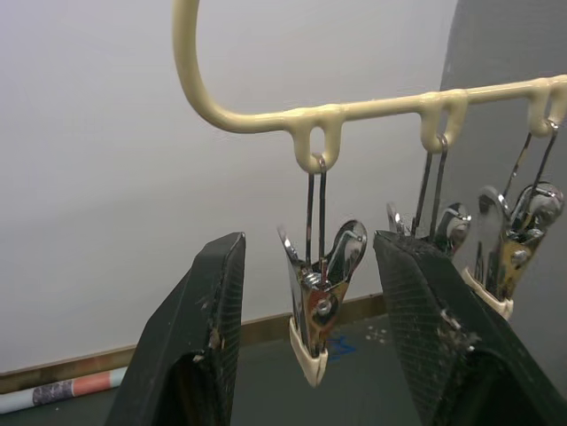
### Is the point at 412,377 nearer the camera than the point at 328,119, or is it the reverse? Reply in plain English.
The point at 412,377 is closest.

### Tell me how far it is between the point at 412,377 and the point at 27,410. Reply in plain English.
About 46.7 inches apart.

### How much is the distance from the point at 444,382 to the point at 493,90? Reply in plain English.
That's roughly 4.7 inches.

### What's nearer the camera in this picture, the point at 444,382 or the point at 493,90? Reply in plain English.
It looks like the point at 444,382 is nearer.

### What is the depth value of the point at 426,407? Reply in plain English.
The camera is 2.8 inches from the point at 426,407.

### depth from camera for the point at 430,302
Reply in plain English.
The depth is 2.7 inches.

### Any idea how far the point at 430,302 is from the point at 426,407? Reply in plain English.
That's roughly 0.9 inches.

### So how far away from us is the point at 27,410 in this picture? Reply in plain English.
Its depth is about 35.6 inches.

